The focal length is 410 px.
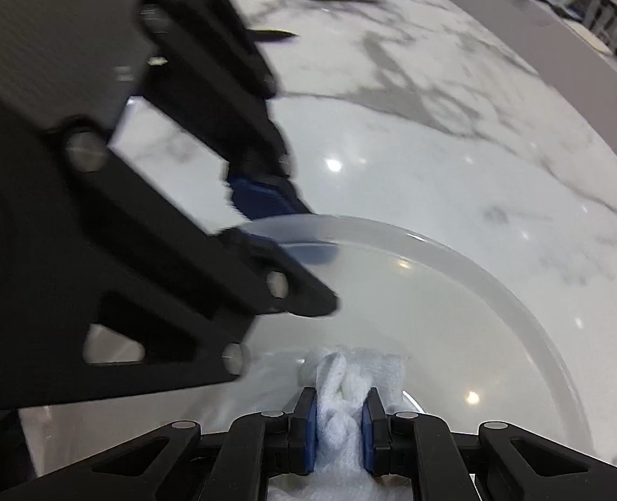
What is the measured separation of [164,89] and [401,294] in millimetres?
148

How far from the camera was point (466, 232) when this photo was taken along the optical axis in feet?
0.776

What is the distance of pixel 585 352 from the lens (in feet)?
0.673

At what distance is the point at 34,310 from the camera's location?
5.0 centimetres

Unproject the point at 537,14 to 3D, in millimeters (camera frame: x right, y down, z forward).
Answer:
(778, -878, 1108)

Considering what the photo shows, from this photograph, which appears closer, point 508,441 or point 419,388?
point 508,441

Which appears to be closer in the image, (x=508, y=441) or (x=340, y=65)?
(x=508, y=441)

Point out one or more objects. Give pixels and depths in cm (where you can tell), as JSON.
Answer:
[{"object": "bowl", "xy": [489, 314]}, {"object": "cloth", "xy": [344, 385], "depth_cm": 12.8}]

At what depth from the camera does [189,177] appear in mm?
220

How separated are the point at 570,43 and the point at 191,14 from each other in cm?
146.9

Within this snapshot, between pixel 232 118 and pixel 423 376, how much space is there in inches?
5.57

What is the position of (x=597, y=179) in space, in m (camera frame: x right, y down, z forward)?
(0.274, -0.078, 0.318)

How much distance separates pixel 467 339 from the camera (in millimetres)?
193

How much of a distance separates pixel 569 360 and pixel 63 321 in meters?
0.246

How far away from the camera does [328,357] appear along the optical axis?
0.451 ft

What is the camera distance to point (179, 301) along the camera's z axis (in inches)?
3.33

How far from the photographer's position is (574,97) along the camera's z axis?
1099 mm

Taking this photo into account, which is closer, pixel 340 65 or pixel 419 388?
pixel 419 388
